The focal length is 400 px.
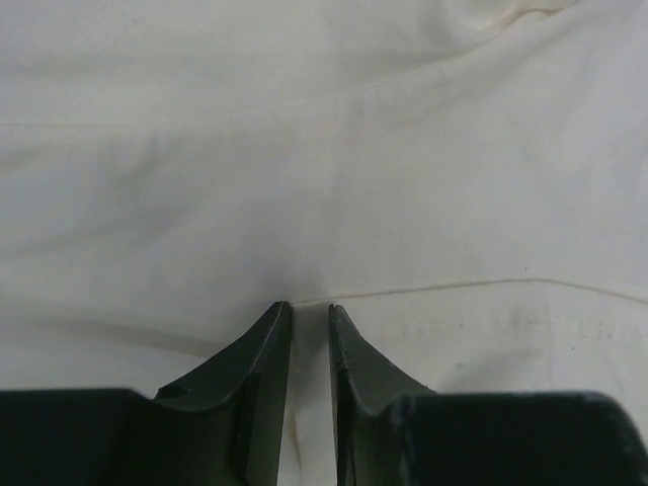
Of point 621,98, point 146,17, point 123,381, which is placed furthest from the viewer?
point 621,98

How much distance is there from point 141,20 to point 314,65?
0.186 ft

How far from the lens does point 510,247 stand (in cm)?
16.8

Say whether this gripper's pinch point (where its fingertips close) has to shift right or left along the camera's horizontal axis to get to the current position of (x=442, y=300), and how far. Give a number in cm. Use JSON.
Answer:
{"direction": "right", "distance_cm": 5.5}

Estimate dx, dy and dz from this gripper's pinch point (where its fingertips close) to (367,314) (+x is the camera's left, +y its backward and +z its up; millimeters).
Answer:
(-23, -12, -3)

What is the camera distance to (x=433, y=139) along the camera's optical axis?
152 millimetres

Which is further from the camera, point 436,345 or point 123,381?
point 436,345

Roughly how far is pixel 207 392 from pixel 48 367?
0.342ft

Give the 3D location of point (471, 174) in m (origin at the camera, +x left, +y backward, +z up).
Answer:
(-0.057, -0.158, 0.029)

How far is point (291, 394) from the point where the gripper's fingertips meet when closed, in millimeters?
38

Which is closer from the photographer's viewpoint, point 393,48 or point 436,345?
point 393,48

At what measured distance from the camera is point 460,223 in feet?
0.528

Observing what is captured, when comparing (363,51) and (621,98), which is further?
(621,98)

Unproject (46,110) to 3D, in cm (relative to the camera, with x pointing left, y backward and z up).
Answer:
(9.0, -12.3, 4.3)

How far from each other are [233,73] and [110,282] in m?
0.084

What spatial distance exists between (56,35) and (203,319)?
0.103m

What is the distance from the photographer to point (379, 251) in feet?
0.511

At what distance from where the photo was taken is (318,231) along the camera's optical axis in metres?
0.149

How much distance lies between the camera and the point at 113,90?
12.6 cm

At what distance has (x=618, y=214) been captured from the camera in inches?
6.96

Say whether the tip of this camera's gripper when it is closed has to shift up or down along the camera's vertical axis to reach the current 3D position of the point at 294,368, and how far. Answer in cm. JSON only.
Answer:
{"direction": "down", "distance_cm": 2.4}

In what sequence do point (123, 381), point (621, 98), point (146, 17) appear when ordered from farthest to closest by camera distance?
point (621, 98) → point (123, 381) → point (146, 17)

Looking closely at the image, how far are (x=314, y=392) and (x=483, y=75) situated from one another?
0.467 ft

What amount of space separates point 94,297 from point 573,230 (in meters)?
0.195

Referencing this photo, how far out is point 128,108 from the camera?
12.8 centimetres

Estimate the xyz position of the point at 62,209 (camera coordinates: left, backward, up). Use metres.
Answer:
(0.089, -0.130, 0.012)

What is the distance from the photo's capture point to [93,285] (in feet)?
0.446
